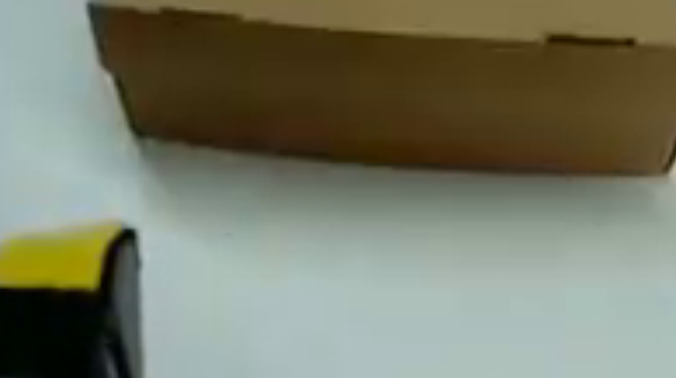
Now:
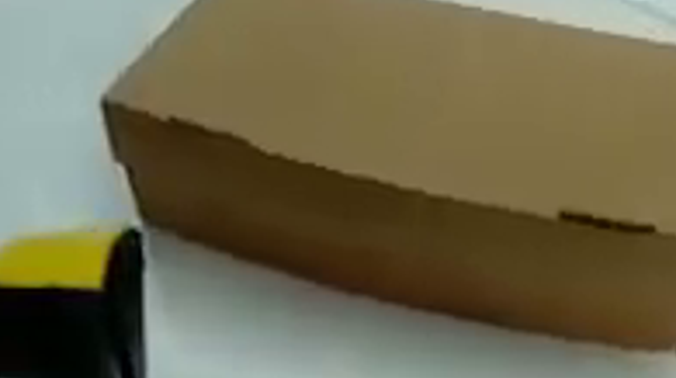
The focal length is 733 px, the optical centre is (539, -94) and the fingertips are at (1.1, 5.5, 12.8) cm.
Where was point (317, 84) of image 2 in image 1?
out of view
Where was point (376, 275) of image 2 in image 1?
[361, 140]
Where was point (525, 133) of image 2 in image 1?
out of view
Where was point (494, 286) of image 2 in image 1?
[479, 129]
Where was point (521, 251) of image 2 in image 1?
[506, 87]
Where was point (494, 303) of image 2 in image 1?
[480, 147]
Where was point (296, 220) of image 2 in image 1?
[286, 91]
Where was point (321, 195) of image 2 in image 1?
[307, 62]
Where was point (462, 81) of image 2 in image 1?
out of view
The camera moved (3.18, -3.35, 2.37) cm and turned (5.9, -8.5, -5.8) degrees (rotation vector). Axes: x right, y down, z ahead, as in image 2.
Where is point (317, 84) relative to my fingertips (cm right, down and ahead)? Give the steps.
Match in image 1: out of view, so can't triangulate
Estimated depth ~ 33.1 cm
Right of the camera ~ -10.6 cm
Down from the camera ~ 8.5 cm
From the fingertips = (right, down, depth) - fingertips = (-10.6, 8.5, 33.1) - (1.1, 5.5, 12.8) = (-11.7, 3.0, 20.3) cm
Between the fingers? no
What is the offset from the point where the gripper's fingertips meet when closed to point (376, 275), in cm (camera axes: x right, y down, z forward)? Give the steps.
Match in image 1: (361, 140)
Lens distortion: too large to triangulate
Estimated depth ~ 31.0 cm
Right of the camera ~ -7.7 cm
Down from the camera ~ 17.5 cm
From the fingertips = (right, down, depth) - fingertips = (-7.7, 17.5, 31.0) - (1.1, 5.5, 12.8) = (-8.8, 12.0, 18.2) cm
Between the fingers? no
